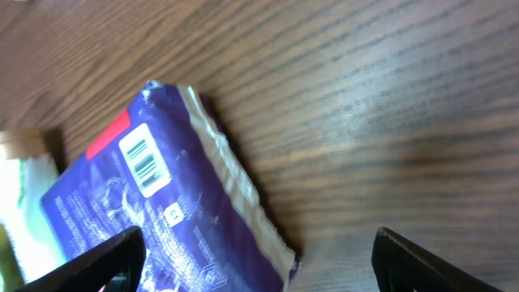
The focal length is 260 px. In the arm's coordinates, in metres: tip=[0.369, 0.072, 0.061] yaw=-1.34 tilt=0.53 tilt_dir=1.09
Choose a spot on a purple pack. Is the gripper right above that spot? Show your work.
Purple pack: pixel (157, 178)
Where the gripper would land: (304, 193)
Offset right in the image: about -0.059 m
Offset up in the image: about 0.016 m
Image right, in the arm's axes = (cos(yaw), sin(yaw)) = (cos(-1.34), sin(-1.34)) = (0.229, -0.973)
Image up, in the arm's axes = (-sin(yaw), cos(yaw)) = (0.973, 0.229)
Move = offset right * image right + offset up * image up = -0.059 * (0.229, -0.973) + 0.016 * (0.973, 0.229) = (0.002, 0.061) m
Goal = tip + move = (0.369, 0.072) + (0.002, 0.061) = (0.371, 0.133) m
Length of the move = sqrt(0.002^2 + 0.061^2) = 0.061 m
Lined up (within 0.02 m)? 0.061 >= 0.02, so no
